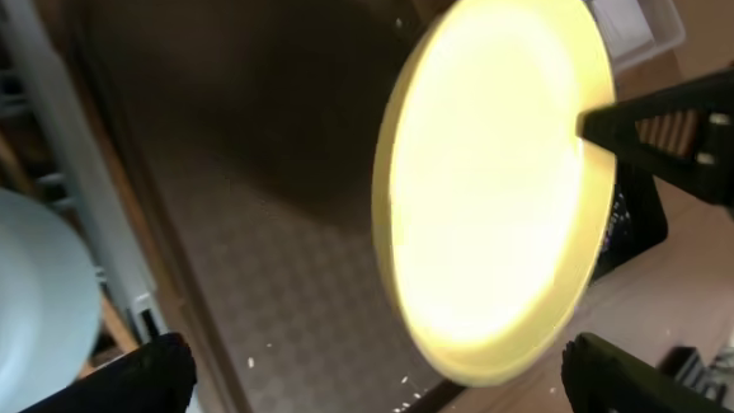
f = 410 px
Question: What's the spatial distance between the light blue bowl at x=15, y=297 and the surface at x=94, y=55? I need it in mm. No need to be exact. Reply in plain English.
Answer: About 193 mm apart.

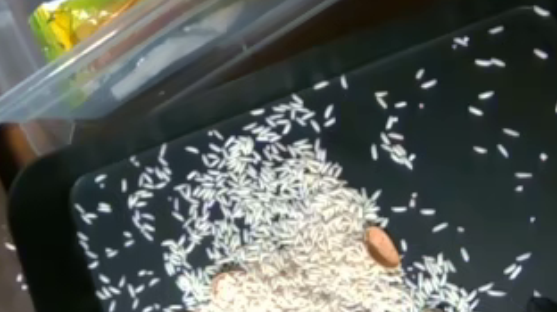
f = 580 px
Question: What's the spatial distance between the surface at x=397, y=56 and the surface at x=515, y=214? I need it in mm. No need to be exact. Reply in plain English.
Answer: About 85 mm apart.

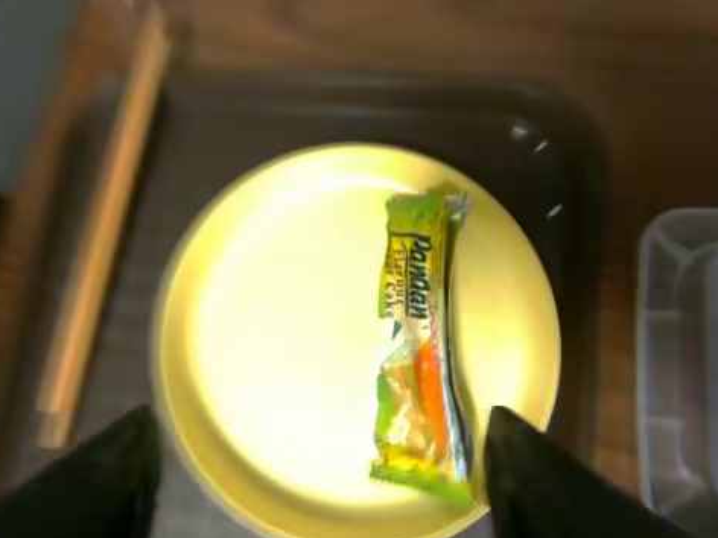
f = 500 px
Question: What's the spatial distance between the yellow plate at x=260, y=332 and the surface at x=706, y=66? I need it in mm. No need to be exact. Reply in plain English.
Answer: About 257 mm apart.

